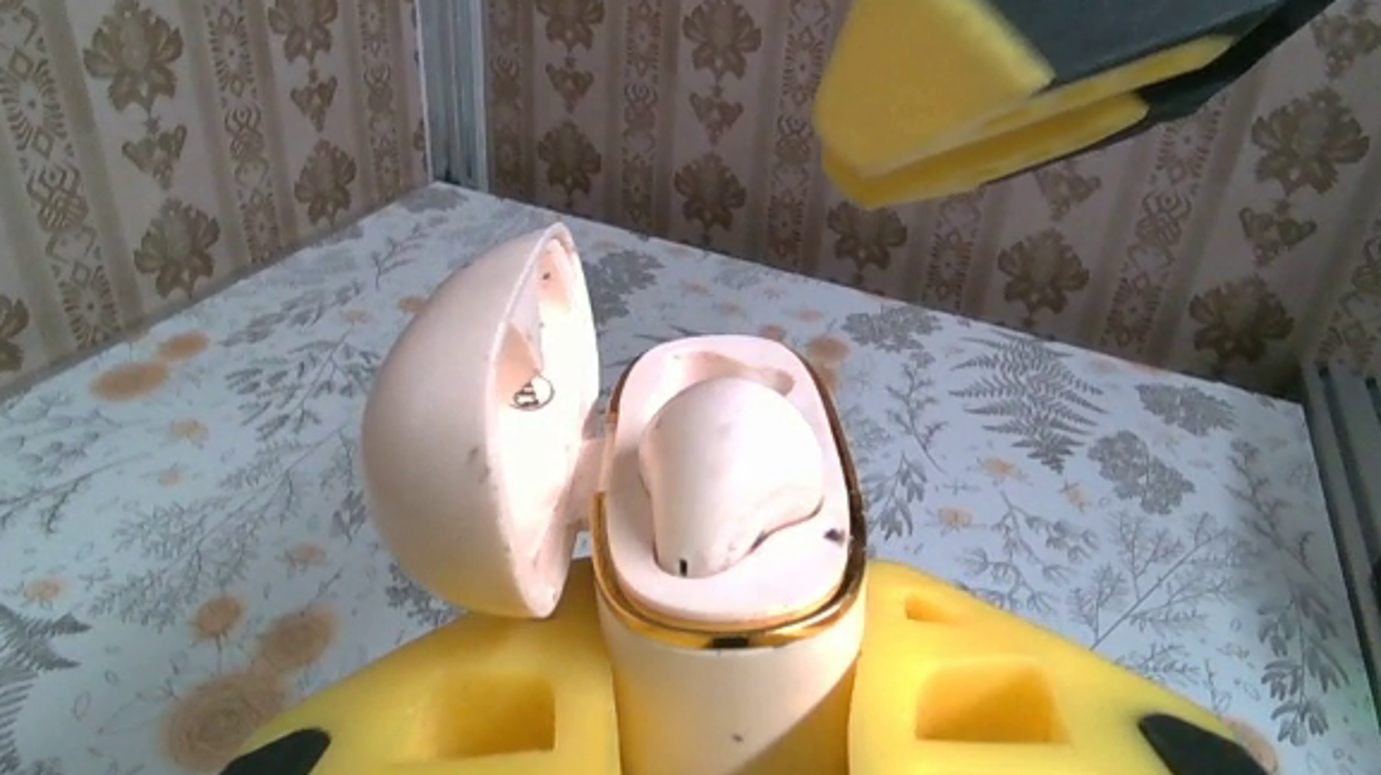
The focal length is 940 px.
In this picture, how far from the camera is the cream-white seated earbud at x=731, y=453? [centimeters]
About 7.0 cm.
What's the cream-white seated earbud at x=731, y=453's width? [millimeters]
About 14 mm.
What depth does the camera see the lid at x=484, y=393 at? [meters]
About 0.065 m.
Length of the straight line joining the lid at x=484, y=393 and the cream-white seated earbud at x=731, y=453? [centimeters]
About 1.9 cm.
